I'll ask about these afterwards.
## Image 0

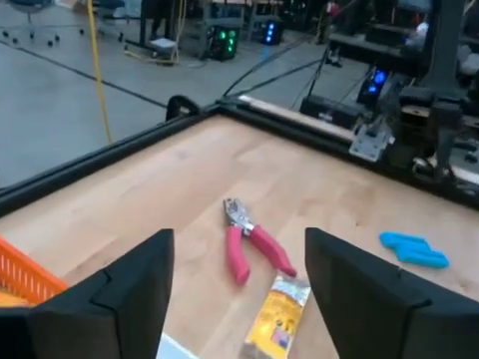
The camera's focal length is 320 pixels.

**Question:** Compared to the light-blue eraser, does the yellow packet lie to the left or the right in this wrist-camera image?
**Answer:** Left.

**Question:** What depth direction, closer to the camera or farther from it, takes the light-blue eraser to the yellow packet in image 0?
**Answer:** Closer.

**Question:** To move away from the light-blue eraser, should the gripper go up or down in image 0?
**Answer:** Up.

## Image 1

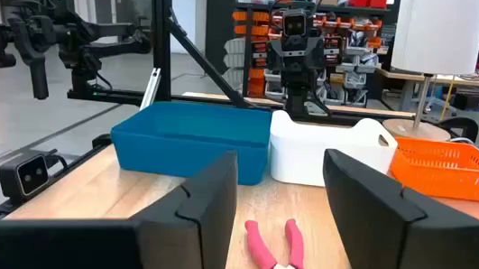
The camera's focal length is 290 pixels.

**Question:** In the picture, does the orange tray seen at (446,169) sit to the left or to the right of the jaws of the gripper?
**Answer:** Right.

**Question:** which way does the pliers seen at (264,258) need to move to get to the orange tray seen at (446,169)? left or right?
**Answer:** Right.

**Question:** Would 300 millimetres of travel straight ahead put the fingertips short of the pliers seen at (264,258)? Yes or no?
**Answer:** No.

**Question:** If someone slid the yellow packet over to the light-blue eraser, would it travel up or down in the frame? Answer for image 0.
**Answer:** Up.

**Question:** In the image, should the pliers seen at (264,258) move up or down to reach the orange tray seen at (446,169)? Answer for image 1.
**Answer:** Up.

